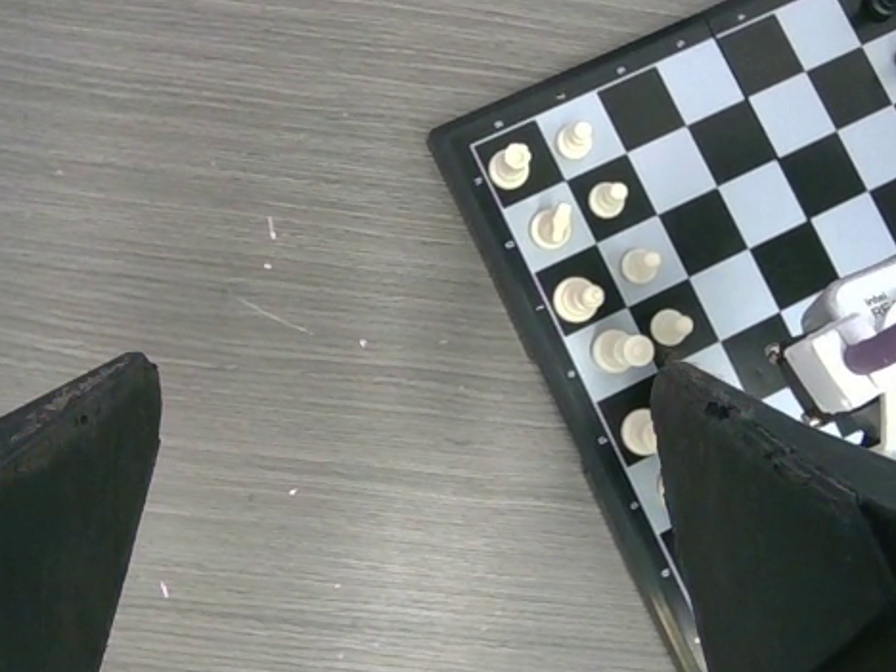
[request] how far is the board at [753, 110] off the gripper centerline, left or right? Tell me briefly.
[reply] Looks like 15.9 cm right.
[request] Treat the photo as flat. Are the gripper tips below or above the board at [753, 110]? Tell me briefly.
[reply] The gripper tips appear below the board at [753, 110] in the photo.
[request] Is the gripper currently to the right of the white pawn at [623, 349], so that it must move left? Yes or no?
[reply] no
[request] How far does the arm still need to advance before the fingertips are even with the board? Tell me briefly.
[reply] Approximately 22.3 cm.
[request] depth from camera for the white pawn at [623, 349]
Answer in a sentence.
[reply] Its depth is about 36.1 cm.
